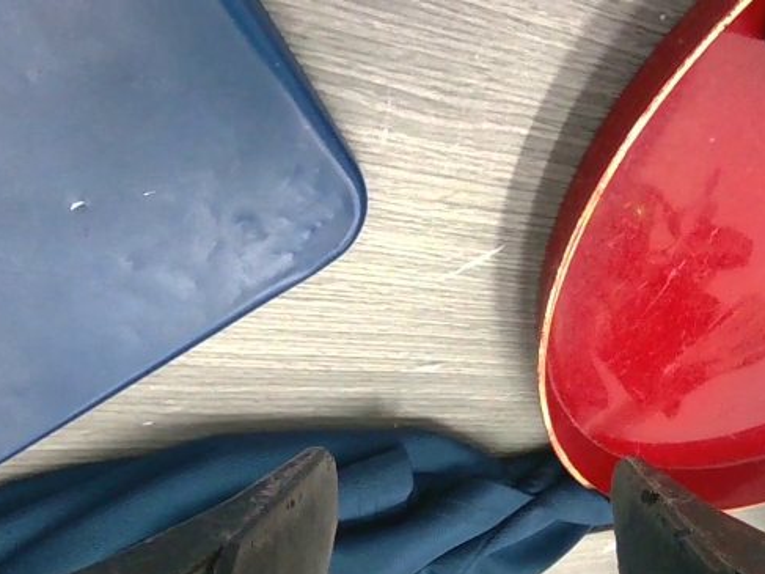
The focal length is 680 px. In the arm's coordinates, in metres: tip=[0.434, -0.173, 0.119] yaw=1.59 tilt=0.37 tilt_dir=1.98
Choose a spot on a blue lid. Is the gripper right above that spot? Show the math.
Blue lid: at (91, 181)
Where the gripper would land: (371, 243)
Offset right in the image ≈ -0.070 m
Offset up in the image ≈ 0.036 m
Image right, in the arm's axes = (cos(yaw), sin(yaw)) = (cos(1.59), sin(1.59)) = (-0.019, 1.000)
Image up, in the arm's axes = (-sin(yaw), cos(yaw)) = (-1.000, -0.019)
Move = offset right · image right + offset up · image up = -0.070 · (-0.019, 1.000) + 0.036 · (-1.000, -0.019) = (-0.035, -0.071) m
New position = tip + move = (0.434, -0.173) + (-0.035, -0.071) = (0.399, -0.244) m
Distance to move = √((-0.035)² + (-0.071)²) = 0.079 m
Lined up (within 0.02 m)? 0.079 ≥ 0.02, so no
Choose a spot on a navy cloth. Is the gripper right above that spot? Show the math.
Navy cloth: at (461, 519)
Where the gripper would land: (371, 243)
Offset right in the image ≈ 0.019 m
Offset up in the image ≈ -0.121 m
Image right, in the arm's axes = (cos(yaw), sin(yaw)) = (cos(1.59), sin(1.59)) = (-0.019, 1.000)
Image up, in the arm's axes = (-sin(yaw), cos(yaw)) = (-1.000, -0.019)
Move = offset right · image right + offset up · image up = 0.019 · (-0.019, 1.000) + (-0.121) · (-1.000, -0.019) = (0.121, 0.021) m
New position = tip + move = (0.434, -0.173) + (0.121, 0.021) = (0.555, -0.152) m
Distance to move = √(0.121² + 0.021²) = 0.123 m
Lined up (within 0.02 m)? 0.123 ≥ 0.02, so no
